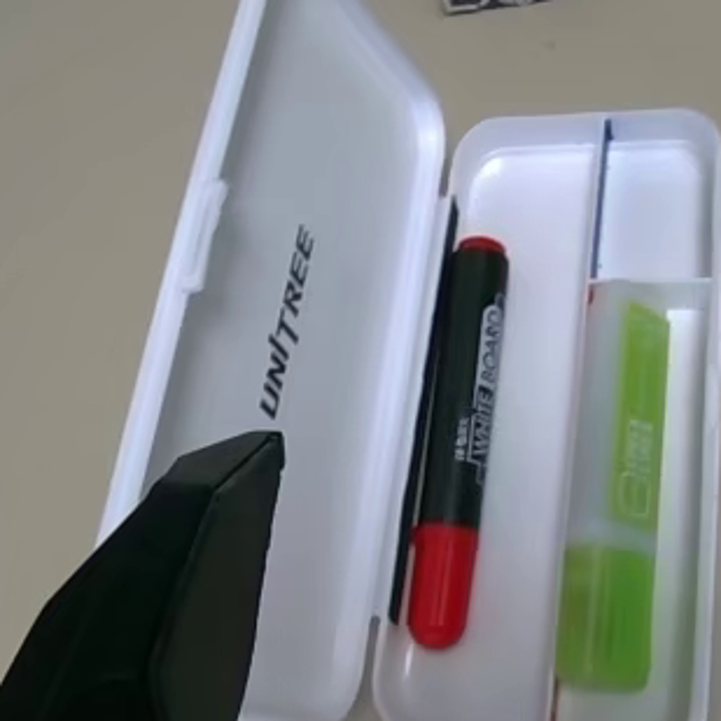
Q1. Would you mind estimating how wide the marker is? Measure in inches.
A1. Probably around 0.7 inches.

Q2. How much length does the marker have? Measure in inches.
A2. Somewhere around 4.9 inches.

Q3. For this image, determine the depth of the marker. Measure in inches.
A3. Looks like 11.0 inches.

